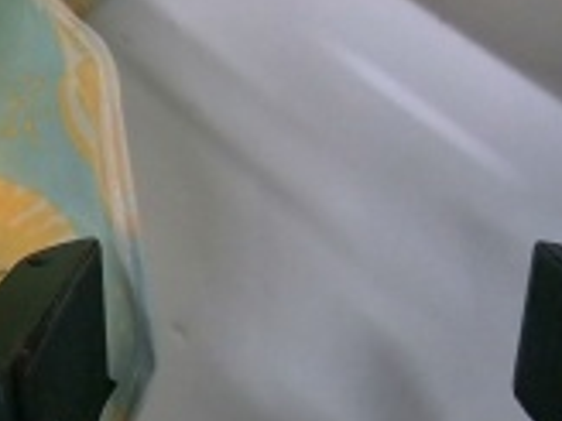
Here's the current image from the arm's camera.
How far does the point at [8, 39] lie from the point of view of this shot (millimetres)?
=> 132 millimetres.
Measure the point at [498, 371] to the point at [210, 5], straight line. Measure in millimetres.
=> 92 millimetres.
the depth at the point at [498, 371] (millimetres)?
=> 126 millimetres.
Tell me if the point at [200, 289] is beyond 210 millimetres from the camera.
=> No.
